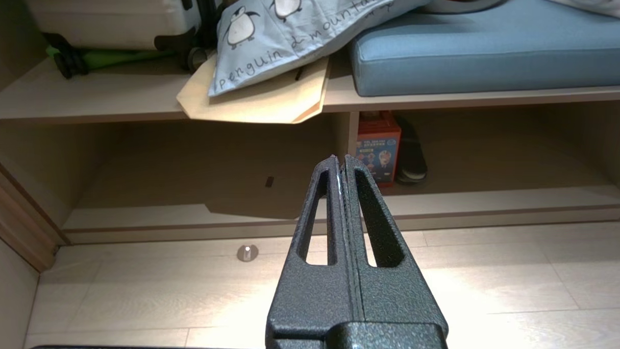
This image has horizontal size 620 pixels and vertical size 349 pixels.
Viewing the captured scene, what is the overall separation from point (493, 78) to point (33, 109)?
0.94 m

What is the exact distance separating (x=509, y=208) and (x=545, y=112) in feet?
1.78

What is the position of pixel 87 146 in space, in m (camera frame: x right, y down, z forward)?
(-0.689, -0.086, 1.028)

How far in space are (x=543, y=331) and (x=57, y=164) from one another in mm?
1292

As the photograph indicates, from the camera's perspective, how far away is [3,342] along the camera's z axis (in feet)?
2.40

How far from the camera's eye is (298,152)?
3.632 feet

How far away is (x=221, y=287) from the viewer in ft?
2.78

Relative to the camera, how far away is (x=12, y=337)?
75.4cm

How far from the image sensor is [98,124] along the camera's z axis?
1081 mm

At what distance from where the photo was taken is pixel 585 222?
0.94 m

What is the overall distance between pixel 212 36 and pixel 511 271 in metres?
0.95

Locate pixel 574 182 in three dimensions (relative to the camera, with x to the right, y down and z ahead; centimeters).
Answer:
(77.0, 2.2, 96.1)

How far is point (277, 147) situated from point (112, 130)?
0.58 meters

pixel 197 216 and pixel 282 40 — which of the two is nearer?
pixel 282 40

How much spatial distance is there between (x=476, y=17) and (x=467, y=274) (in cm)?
61.2

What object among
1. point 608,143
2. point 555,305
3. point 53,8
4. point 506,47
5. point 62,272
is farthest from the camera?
point 608,143

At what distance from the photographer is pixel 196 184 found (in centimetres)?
101.2

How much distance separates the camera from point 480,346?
0.72 m

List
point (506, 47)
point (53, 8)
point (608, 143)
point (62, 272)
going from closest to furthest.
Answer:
point (506, 47)
point (53, 8)
point (62, 272)
point (608, 143)

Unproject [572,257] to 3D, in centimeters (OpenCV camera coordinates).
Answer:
(69.2, 22.0, 86.9)

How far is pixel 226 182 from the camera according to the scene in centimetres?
101.6

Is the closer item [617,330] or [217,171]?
[617,330]

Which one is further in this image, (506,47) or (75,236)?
(75,236)
